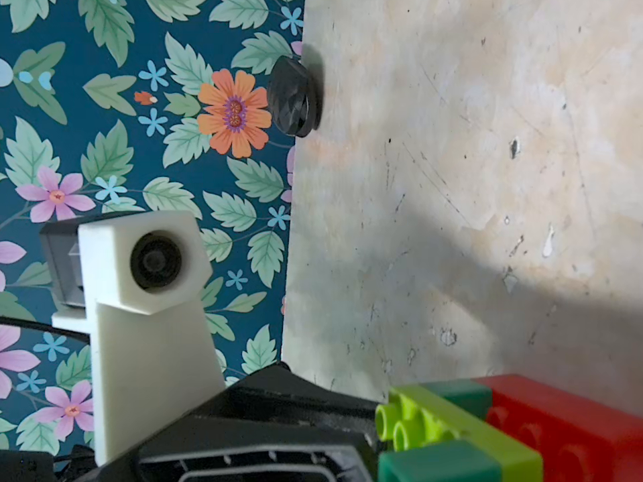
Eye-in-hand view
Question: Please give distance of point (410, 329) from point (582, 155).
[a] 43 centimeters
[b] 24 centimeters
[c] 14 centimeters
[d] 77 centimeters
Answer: [c] 14 centimeters

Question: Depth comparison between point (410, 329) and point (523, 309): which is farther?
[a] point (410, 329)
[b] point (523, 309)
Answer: [a] point (410, 329)

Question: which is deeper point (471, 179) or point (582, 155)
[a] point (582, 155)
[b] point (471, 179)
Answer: [b] point (471, 179)

